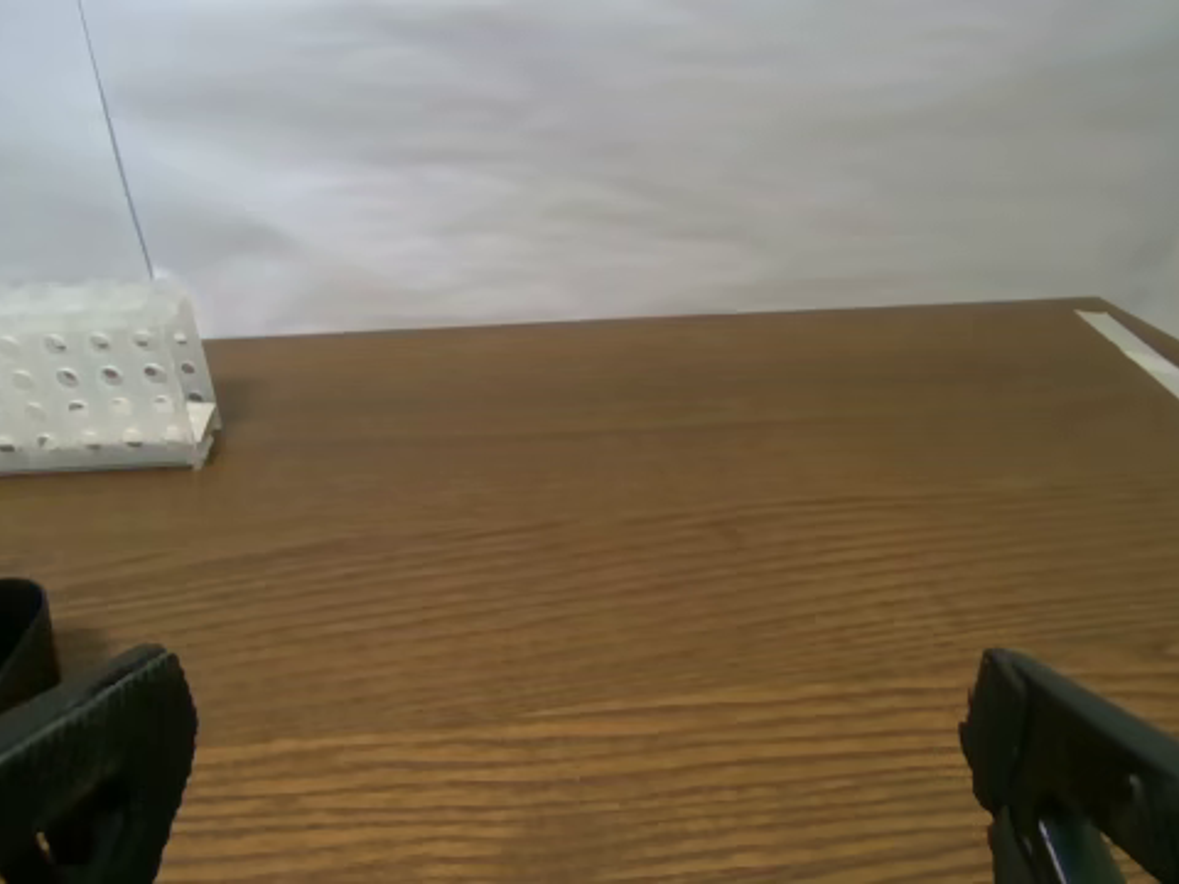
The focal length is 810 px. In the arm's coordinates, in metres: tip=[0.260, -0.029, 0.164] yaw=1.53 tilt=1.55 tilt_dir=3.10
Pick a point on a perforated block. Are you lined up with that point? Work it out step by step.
Perforated block: at (18, 379)
Spot straight below the gripper: below the image
Error right in the image ≈ -0.296 m
Error up in the image ≈ 0.301 m
Image right, in the arm's axes = (cos(yaw), sin(yaw)) = (cos(1.53), sin(1.53)) = (0.041, 0.999)
Image up, in the arm's axes = (-sin(yaw), cos(yaw)) = (-0.999, 0.041)
Move = error right × image right + error up × image up = -0.296 × (0.041, 0.999) + 0.301 × (-0.999, 0.041) = (-0.313, -0.283) m
Target = tip + move = (0.260, -0.029) + (-0.313, -0.283) = (-0.053, -0.312) m
Distance to move = √((-0.313)² + (-0.283)²) = 0.422 m
Lined up (within 0.02 m)? 0.422 ≥ 0.02, so no
